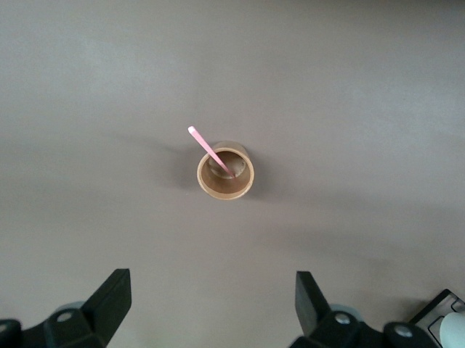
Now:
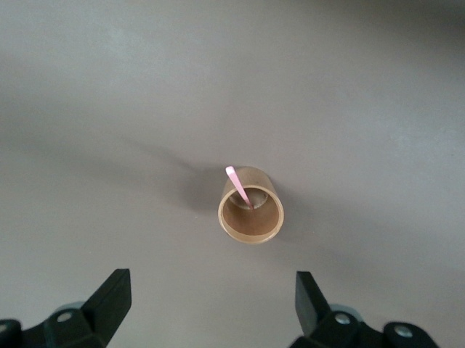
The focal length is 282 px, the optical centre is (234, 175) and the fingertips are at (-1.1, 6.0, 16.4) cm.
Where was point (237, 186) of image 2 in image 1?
[205, 147]
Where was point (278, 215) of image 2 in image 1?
[249, 171]
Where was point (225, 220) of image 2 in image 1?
[205, 183]
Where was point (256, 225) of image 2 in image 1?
[236, 186]
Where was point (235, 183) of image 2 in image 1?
[203, 144]
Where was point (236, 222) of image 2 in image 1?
[218, 186]
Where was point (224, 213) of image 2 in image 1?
[203, 177]
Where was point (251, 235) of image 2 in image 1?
[230, 193]
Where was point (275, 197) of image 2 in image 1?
[245, 157]
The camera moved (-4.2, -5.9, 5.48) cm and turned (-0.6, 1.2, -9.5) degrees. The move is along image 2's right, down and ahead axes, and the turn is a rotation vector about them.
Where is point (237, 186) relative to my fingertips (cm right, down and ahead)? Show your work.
Same point in image 1: (205, 147)
Lens distortion: small
With the camera's turn undone = (205, 147) rotated by (0.6, -1.2, 9.5) degrees = (204, 139)
Shift in y = 139 - 186 = -47 px
Pixels from centre = 139 - 175 = -36 px
Depth = (focal length · move down - pixels from centre · move ahead) / shift = (282 · (-5.9) - (-36) · 5.48) / (-47) = (-1663.8 - (-197.28)) / (-47) = -1466.52 / (-47) = 31.2 cm
Right of the camera = (x - centre x) · depth / focal length = (237 - 234) · 31.2 / 282 = 0.3 cm
Down from the camera = (y - centre y) · depth / focal length = (186 - 175) · 31.2 / 282 = 1.2 cm
Offset = (right, down, depth) - fingertips = (0.3, 1.2, 31.2) - (-1.1, 6.0, 16.4) = (1.4, -4.8, 14.8) cm
Between the fingers? no
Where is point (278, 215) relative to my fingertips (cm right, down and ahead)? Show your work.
Same point in image 1: (249, 171)
Lens distortion: small
With the camera's turn undone = (249, 171) rotated by (0.6, -1.2, 9.5) degrees = (244, 170)
Shift in y = 170 - 215 = -45 px
Pixels from centre = 170 - 175 = -5 px
Depth = (focal length · move down - pixels from centre · move ahead) / shift = (282 · (-5.9) - (-5) · 5.48) / (-45) = (-1663.8 - (-27.4)) / (-45) = -1636.4 / (-45) = 36.4 cm
Right of the camera = (x - centre x) · depth / focal length = (278 - 234) · 36.4 / 282 = 5.7 cm
Down from the camera = (y - centre y) · depth / focal length = (215 - 175) · 36.4 / 282 = 5.2 cm
Offset = (right, down, depth) - fingertips = (5.7, 5.2, 36.4) - (-1.1, 6.0, 16.4) = (6.8, -0.8, 20.0) cm
Between the fingers? no
